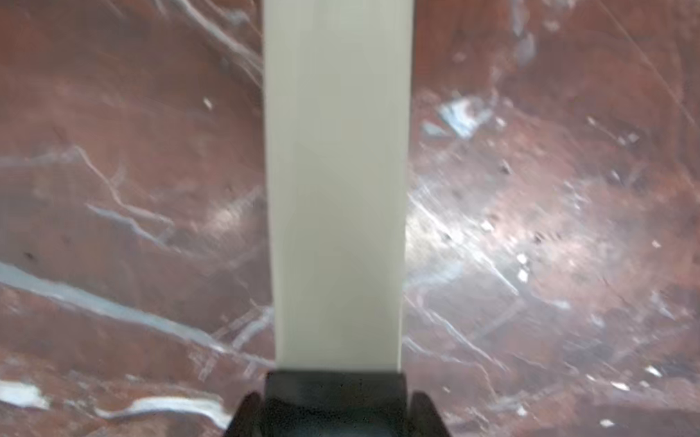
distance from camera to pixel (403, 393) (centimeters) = 8.4
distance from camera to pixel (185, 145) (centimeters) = 12.4
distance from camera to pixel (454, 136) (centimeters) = 12.2
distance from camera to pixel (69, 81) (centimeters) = 11.5
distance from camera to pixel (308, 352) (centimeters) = 8.5
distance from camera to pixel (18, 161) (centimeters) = 12.7
